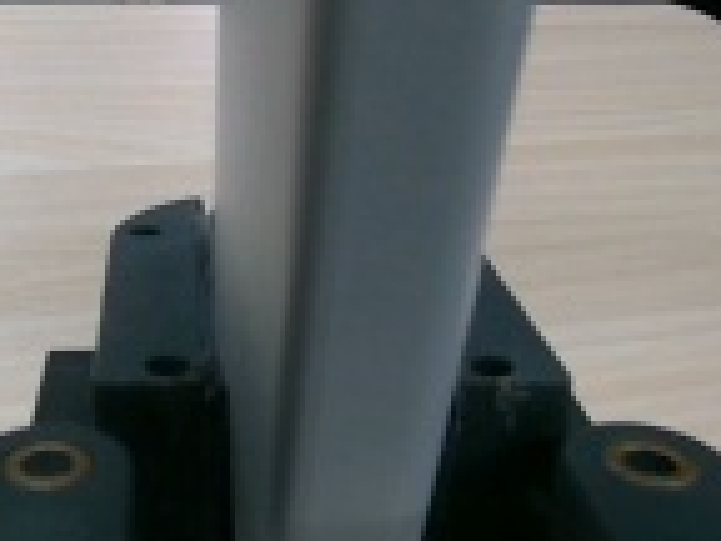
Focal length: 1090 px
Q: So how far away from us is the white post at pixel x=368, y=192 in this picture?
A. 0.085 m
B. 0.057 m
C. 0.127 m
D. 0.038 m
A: B
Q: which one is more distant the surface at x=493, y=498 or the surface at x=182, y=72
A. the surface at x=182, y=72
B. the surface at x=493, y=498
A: A
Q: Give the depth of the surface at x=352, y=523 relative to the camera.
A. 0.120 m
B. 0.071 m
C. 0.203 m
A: B
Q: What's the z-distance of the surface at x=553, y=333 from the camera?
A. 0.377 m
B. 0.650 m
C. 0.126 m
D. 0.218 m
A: A
